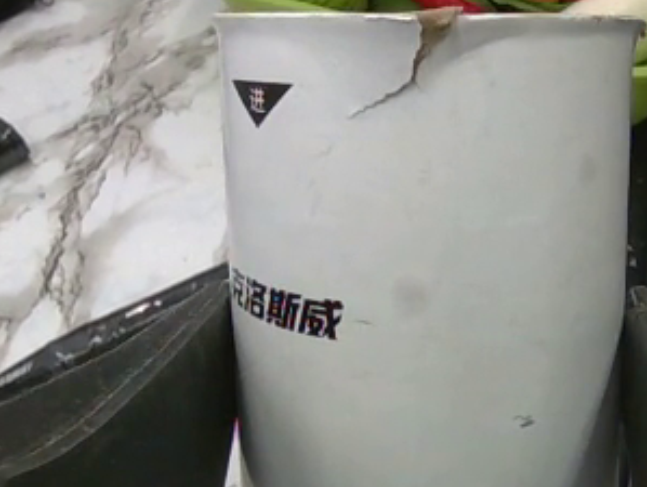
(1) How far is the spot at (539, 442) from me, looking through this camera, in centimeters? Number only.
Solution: 11.4
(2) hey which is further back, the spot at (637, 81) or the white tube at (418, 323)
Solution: spot at (637, 81)
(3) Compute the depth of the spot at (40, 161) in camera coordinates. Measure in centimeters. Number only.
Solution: 57.9
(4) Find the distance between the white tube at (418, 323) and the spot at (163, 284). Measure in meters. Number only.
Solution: 0.415
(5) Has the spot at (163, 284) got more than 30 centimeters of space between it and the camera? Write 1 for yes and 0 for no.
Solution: 1
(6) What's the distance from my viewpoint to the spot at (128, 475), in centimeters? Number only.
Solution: 10.1
